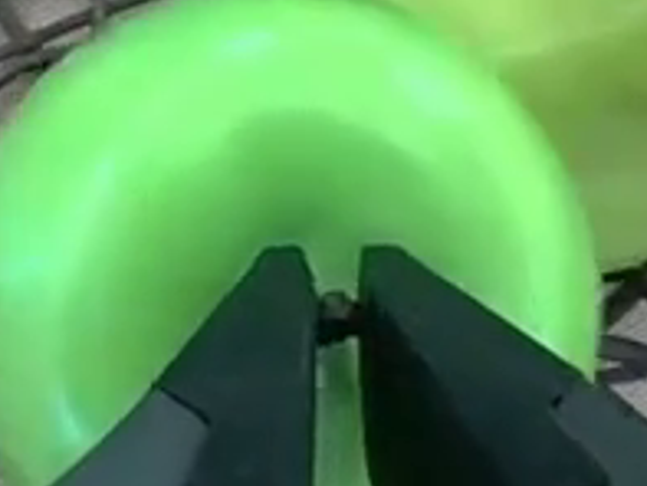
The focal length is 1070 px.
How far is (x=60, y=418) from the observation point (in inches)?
4.15

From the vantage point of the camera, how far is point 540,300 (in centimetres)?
11.4

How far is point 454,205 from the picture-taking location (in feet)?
0.37

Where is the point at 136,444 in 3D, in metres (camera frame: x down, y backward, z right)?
(0.013, -0.067, -0.012)

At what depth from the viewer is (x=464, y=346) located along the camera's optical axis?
8.5 centimetres

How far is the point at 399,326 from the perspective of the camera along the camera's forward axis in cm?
9.0

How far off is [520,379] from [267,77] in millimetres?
45

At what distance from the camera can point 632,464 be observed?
0.07 meters

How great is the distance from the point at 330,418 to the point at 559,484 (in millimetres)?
41

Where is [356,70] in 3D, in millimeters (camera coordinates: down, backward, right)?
(-18, -110, 3)

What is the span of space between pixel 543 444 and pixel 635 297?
0.15 metres

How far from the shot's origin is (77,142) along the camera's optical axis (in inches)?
4.19

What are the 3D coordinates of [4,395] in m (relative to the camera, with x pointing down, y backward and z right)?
(0.015, -0.107, -0.033)

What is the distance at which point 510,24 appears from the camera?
0.511ft

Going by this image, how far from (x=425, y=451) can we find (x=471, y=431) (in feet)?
0.04

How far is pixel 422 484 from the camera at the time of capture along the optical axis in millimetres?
87

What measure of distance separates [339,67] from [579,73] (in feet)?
0.18
